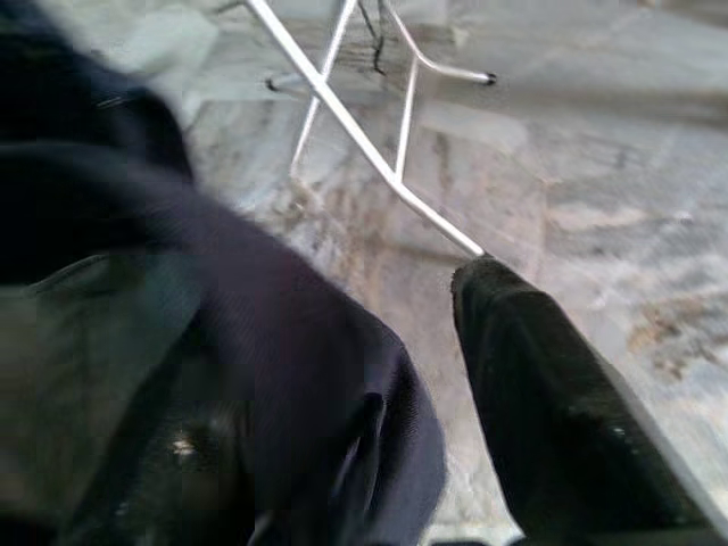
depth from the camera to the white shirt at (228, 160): not found
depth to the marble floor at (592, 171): 1.030 m
